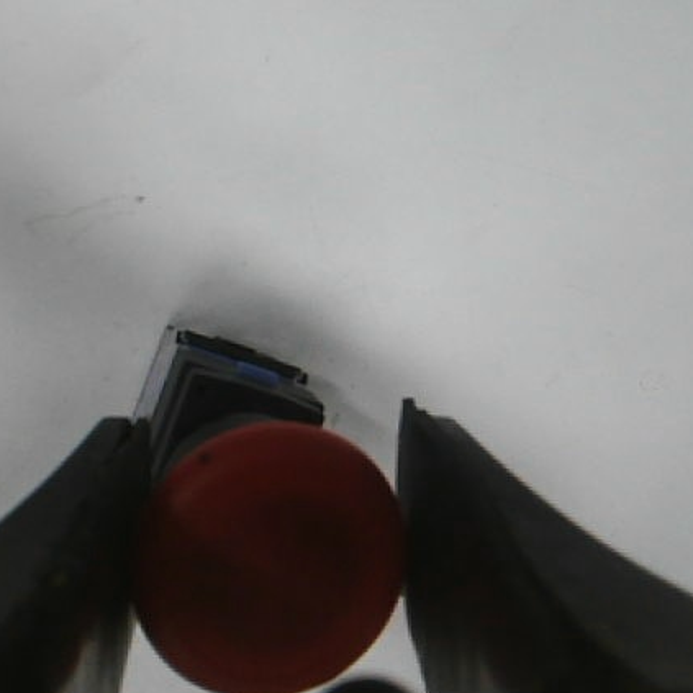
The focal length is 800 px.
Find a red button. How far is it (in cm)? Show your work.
Location: (272, 541)
Endpoints: (136, 559), (402, 559)
Size in the image = 402 - 136 = 266 px
True size ~ 3.7 cm
Depth = focal length * true size / size in the image = 800 * 3.7 / 266 = 11.1 cm
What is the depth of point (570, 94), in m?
0.191
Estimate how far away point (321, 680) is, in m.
0.112
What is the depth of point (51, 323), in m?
0.171
